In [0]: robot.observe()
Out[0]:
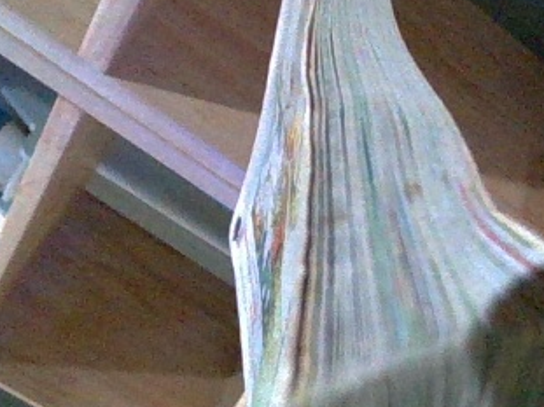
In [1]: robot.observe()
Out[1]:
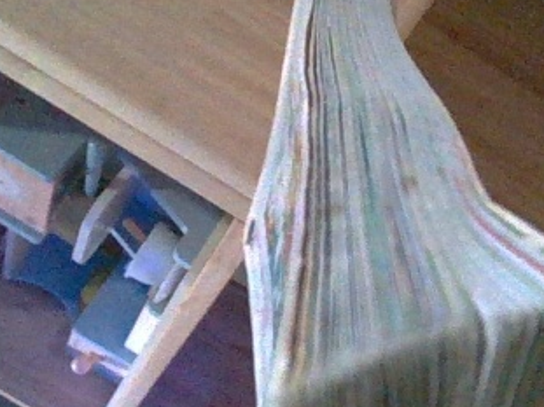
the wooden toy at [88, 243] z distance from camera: 59.7 cm
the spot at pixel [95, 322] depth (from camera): 80.3 cm
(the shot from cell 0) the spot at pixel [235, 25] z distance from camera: 43.4 cm
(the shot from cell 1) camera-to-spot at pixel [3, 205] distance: 61.9 cm
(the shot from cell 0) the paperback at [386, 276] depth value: 6.3 cm
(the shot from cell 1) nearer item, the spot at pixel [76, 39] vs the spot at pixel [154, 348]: the spot at pixel [76, 39]
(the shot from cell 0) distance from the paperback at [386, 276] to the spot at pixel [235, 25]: 39.0 cm
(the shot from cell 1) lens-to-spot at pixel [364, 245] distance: 6.6 cm
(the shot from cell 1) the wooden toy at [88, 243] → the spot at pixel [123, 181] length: 6.5 cm
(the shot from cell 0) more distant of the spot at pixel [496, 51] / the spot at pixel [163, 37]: the spot at pixel [496, 51]
